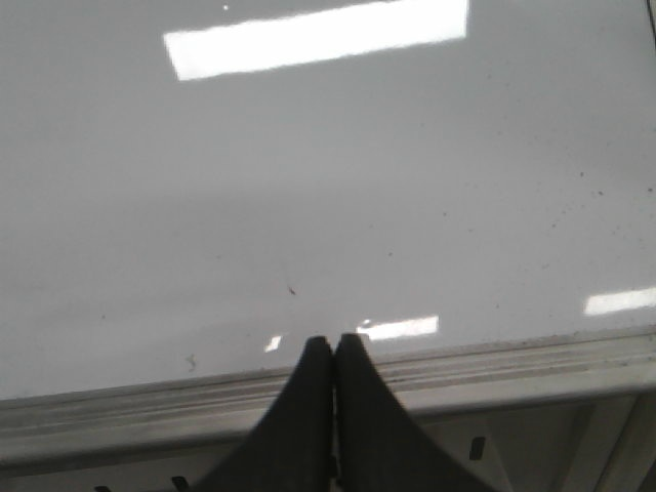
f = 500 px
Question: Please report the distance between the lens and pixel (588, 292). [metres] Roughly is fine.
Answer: 0.18 metres

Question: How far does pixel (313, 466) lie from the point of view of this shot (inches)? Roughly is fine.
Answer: 3 inches

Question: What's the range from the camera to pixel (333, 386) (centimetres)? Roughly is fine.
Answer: 9 centimetres

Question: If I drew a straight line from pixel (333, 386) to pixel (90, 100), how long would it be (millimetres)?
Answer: 148 millimetres

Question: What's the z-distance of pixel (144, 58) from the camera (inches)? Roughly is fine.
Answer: 7 inches

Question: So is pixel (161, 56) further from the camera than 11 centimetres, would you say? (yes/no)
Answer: Yes

